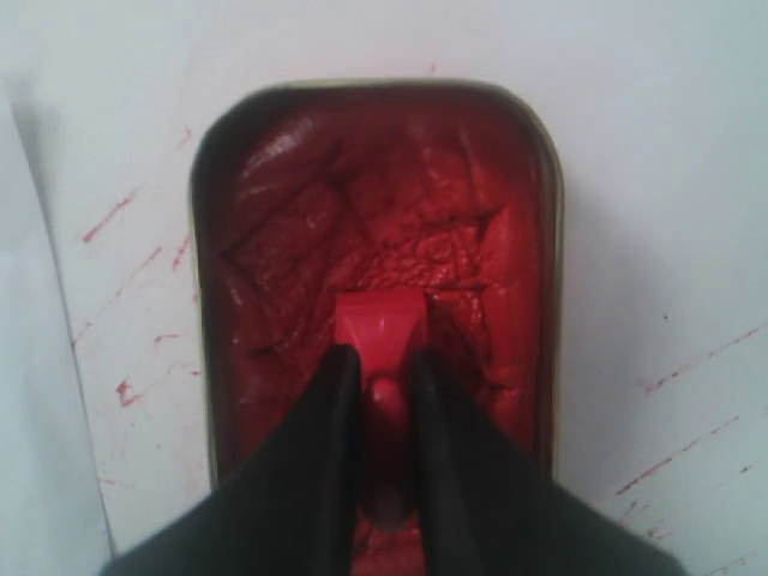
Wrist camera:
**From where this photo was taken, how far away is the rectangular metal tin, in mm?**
130

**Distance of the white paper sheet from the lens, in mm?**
161

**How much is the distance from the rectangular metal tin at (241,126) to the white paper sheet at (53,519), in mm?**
119

